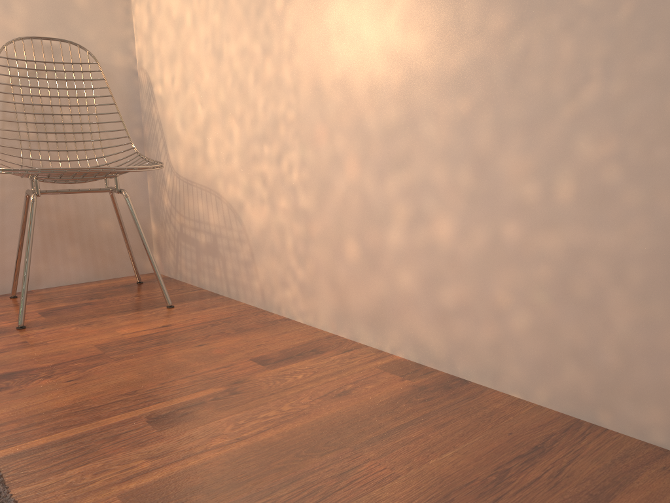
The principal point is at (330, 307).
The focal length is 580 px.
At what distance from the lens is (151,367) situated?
1408 mm

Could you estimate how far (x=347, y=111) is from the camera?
1.45 metres

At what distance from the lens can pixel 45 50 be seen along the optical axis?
6.85 feet

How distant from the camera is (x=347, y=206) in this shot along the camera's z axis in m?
1.51

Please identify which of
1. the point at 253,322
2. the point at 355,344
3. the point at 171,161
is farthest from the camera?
the point at 171,161

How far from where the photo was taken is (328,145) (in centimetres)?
153

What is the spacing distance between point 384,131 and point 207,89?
2.78 ft

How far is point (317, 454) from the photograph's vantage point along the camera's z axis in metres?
0.99

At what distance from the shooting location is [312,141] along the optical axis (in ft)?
5.17

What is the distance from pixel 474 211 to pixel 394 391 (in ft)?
1.37

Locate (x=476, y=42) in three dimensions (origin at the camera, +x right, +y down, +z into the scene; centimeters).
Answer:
(29, -52, 114)

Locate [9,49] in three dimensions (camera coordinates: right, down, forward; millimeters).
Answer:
(-1121, -901, 2017)

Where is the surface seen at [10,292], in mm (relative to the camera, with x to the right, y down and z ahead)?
(-1203, -57, 2167)

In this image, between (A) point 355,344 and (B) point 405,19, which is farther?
(A) point 355,344

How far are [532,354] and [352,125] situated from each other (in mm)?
710

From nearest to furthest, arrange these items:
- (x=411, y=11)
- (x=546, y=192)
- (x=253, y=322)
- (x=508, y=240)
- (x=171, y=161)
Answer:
1. (x=546, y=192)
2. (x=508, y=240)
3. (x=411, y=11)
4. (x=253, y=322)
5. (x=171, y=161)

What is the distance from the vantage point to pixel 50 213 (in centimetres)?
221

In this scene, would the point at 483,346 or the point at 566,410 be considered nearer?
the point at 566,410

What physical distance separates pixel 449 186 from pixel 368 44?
0.41m

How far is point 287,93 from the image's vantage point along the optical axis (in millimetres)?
1619

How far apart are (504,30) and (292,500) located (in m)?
0.93

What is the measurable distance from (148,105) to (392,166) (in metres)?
1.36

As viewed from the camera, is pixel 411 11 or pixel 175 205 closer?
pixel 411 11
